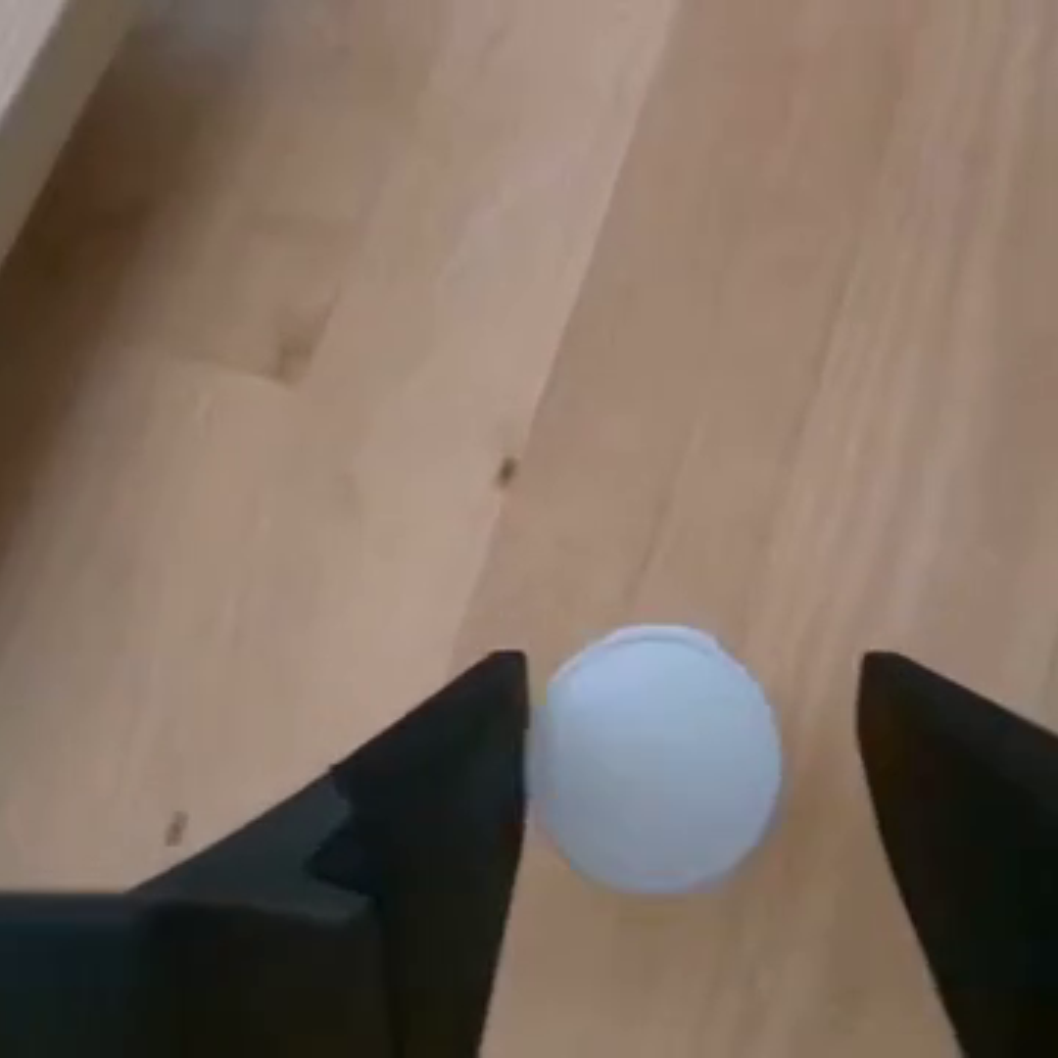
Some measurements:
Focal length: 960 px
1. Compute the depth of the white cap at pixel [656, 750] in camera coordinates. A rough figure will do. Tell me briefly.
Maybe 9 centimeters.
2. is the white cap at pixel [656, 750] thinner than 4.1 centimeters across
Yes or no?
Yes
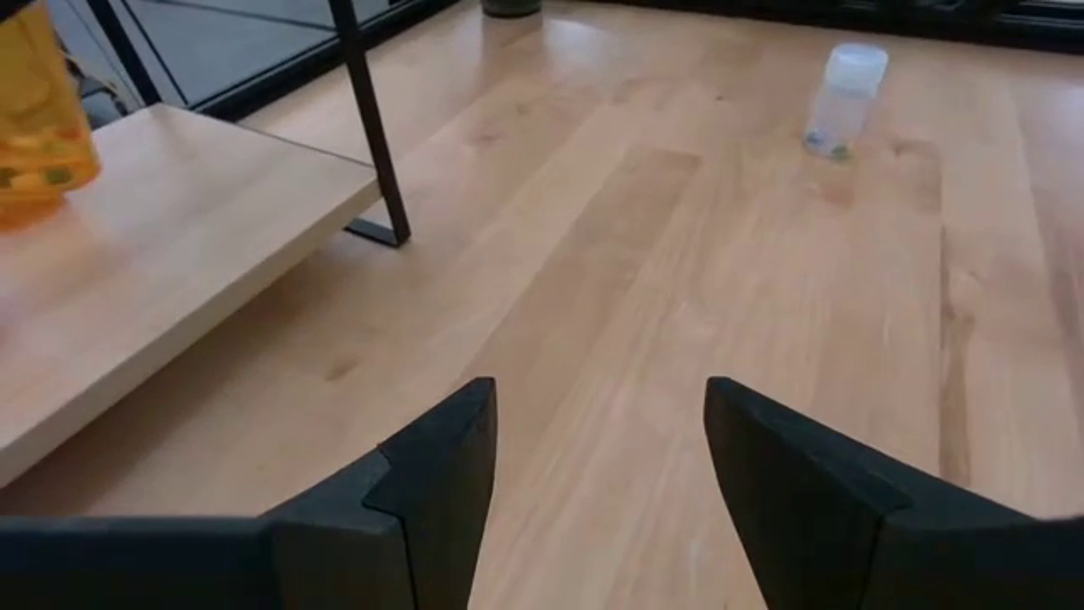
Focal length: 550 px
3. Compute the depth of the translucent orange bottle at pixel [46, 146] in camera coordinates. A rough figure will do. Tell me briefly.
Maybe 19 centimeters.
